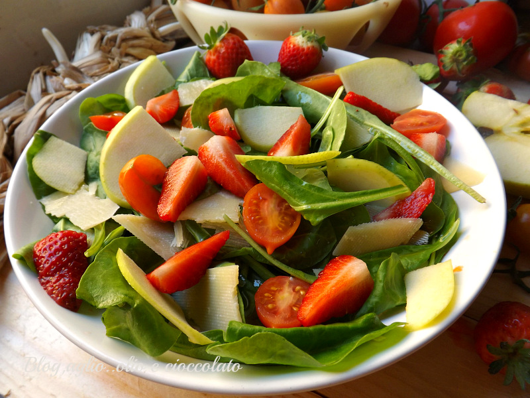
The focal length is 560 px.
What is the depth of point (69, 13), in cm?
48.4
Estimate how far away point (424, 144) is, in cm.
30.1
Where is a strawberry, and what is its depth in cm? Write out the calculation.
Location: (187, 265)
Opposite edges: (156, 288), (229, 235)
Size in the image = √((229 − 156)² + (288 − 235)²) = 90 px
True size ≈ 4.2 cm
Distance from the camera = focal length × true size ÷ size in the image = 560 × 4.2 ÷ 90 = 26.1 cm
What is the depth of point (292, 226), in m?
0.270
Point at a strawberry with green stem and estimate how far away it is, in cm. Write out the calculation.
Location: (224, 52)
Opposite edges: (217, 28), (230, 76)
Size in the image = √((230 − 217)² + (76 − 28)²) = 50 px
True size ≈ 3.2 cm
Distance from the camera = focal length × true size ÷ size in the image = 560 × 3.2 ÷ 50 = 35.8 cm
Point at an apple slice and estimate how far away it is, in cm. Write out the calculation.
Location: (134, 145)
Opposite edges: (102, 185), (159, 124)
Size in the image = √((159 − 102)² + (185 − 124)²) = 83 px
True size ≈ 4.5 cm
Distance from the camera = focal length × true size ÷ size in the image = 560 × 4.5 ÷ 83 = 30.4 cm
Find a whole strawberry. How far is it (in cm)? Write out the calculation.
Location: (61, 265)
Opposite edges: (60, 231), (63, 306)
Size in the image = √((63 − 60)² + (306 − 231)²) = 75 px
True size ≈ 3.6 cm
Distance from the camera = focal length × true size ÷ size in the image = 560 × 3.6 ÷ 75 = 26.9 cm
